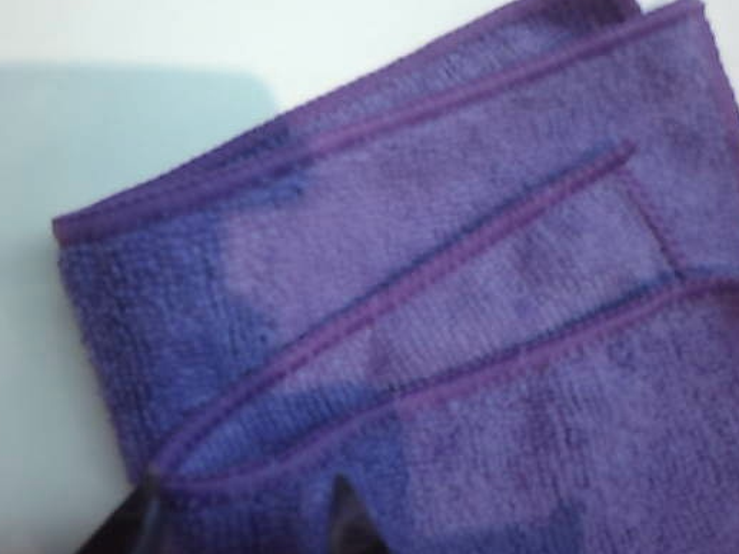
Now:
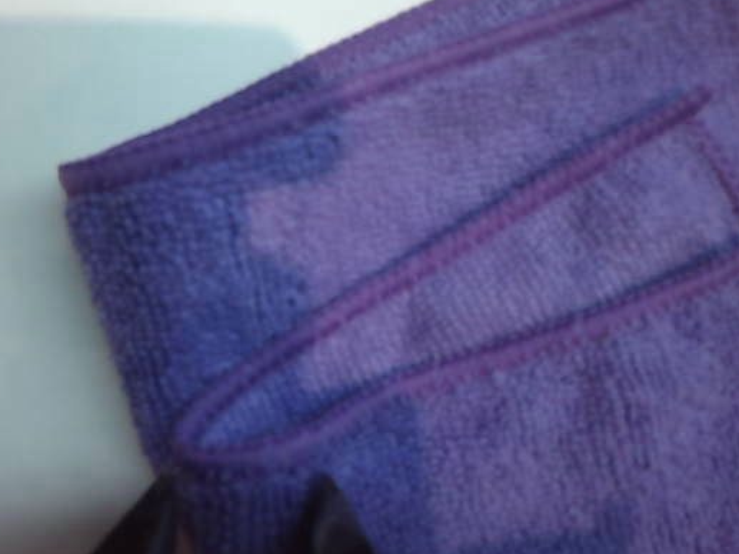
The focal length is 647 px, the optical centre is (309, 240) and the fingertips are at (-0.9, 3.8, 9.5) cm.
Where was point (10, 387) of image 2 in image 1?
[3, 413]
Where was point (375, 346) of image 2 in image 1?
[340, 379]
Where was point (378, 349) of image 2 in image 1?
[343, 381]
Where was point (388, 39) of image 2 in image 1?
[349, 100]
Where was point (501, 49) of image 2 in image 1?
[446, 110]
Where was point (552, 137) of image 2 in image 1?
[496, 186]
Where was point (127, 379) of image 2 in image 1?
[114, 412]
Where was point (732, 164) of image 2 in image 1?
[659, 209]
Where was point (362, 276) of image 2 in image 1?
[328, 314]
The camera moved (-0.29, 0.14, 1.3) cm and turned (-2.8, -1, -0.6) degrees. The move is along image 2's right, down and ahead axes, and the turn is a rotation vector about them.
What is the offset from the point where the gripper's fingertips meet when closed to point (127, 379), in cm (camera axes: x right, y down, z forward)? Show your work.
In image 1: (114, 412)
Lens distortion: small
With the camera's turn undone = (114, 412) rotated by (2.8, 1, 0.6) degrees = (127, 376)
Disparity in y = 376 - 379 = -3 px, too small to triangulate
Depth by eye ~ 11.1 cm
Right of the camera = (x - centre x) * depth / focal length = (127 - 309) * 11.1 / 647 = -3.1 cm
Down from the camera = (y - centre y) * depth / focal length = (379 - 240) * 11.1 / 647 = 2.4 cm
From the fingertips = (right, down, depth) - fingertips = (-3.1, 2.4, 11.1) - (-0.9, 3.8, 9.5) = (-2.2, -1.4, 1.6) cm
Between the fingers? no
